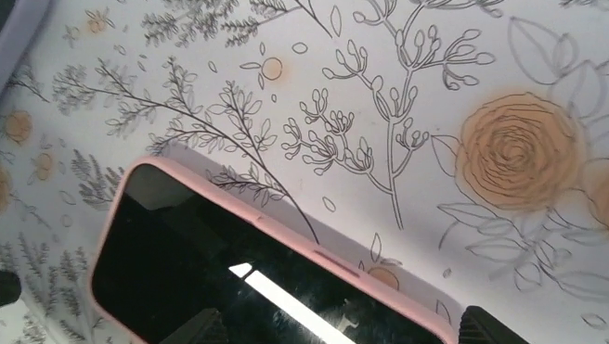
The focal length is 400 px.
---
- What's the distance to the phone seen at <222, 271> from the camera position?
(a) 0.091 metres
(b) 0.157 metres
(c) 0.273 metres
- (b) 0.157 metres
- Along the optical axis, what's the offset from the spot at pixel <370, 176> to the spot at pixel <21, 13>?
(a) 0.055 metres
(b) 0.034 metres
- (a) 0.055 metres
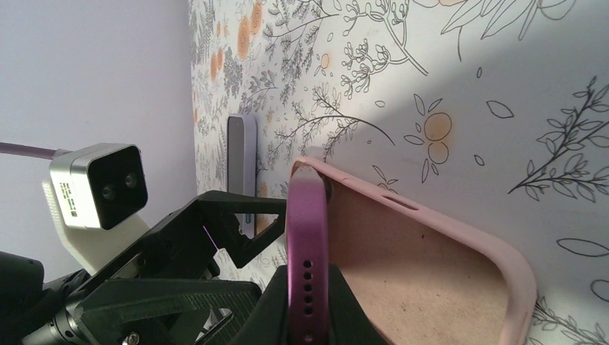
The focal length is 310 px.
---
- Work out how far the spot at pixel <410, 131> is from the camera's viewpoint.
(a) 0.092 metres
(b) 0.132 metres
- (b) 0.132 metres
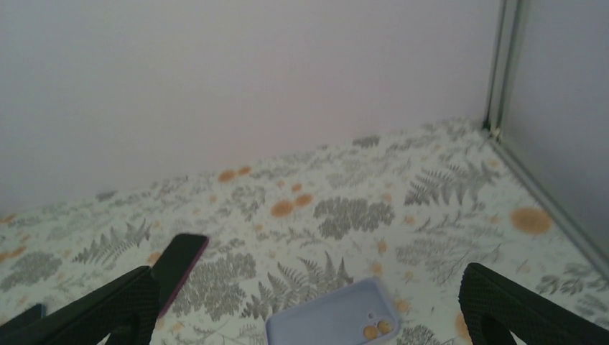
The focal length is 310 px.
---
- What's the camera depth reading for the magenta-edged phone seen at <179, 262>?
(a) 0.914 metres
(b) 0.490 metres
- (b) 0.490 metres
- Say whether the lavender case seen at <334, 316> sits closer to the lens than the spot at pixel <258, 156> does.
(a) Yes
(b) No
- (a) Yes
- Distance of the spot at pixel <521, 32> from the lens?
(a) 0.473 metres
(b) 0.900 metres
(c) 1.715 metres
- (a) 0.473 metres
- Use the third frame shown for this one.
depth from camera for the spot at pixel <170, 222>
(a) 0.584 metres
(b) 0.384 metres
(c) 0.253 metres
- (a) 0.584 metres
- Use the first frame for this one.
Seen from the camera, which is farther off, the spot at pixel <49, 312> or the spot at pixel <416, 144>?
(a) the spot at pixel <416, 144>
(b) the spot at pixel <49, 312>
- (b) the spot at pixel <49, 312>
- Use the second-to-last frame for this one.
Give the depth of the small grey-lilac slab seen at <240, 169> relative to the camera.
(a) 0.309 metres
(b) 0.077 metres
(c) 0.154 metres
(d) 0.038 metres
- (a) 0.309 metres
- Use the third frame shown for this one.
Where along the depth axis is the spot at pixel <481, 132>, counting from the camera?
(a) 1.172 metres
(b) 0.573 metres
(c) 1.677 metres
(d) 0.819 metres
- (b) 0.573 metres
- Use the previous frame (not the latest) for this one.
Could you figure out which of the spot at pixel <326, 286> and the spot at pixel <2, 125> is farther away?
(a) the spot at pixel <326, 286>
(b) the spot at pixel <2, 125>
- (b) the spot at pixel <2, 125>
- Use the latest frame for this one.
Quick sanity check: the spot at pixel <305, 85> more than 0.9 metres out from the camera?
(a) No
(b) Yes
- (a) No
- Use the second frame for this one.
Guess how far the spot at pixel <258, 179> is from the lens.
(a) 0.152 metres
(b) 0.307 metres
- (b) 0.307 metres
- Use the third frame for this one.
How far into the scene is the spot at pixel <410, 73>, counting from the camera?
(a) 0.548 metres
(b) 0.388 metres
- (a) 0.548 metres
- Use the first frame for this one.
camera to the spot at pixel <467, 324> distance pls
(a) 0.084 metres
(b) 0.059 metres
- (a) 0.084 metres
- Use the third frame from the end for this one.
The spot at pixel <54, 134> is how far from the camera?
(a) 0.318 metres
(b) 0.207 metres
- (b) 0.207 metres
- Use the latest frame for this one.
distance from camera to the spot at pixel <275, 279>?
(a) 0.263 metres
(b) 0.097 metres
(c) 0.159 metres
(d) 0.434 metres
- (d) 0.434 metres
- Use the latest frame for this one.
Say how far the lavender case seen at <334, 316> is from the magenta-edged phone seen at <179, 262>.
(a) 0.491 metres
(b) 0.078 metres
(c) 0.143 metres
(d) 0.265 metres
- (d) 0.265 metres
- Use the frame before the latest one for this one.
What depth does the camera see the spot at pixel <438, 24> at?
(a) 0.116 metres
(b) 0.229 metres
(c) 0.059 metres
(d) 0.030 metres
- (a) 0.116 metres
